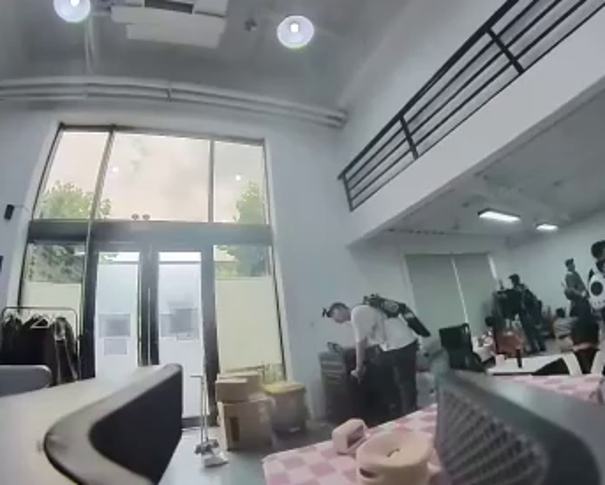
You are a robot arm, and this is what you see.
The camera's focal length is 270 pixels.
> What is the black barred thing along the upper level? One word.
Railing
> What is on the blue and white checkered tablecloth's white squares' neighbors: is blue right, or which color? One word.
Pink
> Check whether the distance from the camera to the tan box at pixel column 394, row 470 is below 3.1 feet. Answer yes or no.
Yes
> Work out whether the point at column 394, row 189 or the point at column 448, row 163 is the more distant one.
The point at column 394, row 189
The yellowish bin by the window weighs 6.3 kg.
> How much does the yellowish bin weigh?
The yellowish bin weighs 6.3 kg.
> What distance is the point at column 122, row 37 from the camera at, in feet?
About 10.5 feet
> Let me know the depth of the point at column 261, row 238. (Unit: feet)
About 13.1 feet
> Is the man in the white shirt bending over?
Yes, he is leaning forward.
